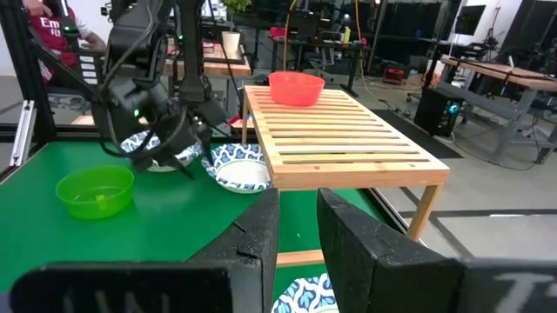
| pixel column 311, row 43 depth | 1.77 m |
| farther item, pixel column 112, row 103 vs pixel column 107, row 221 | Pixel column 107, row 221 |
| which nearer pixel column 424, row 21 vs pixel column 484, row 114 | Pixel column 424, row 21 |
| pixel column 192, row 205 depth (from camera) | 0.50 m |
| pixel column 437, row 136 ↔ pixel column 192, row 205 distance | 3.30 m |
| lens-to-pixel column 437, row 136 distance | 3.13 m |
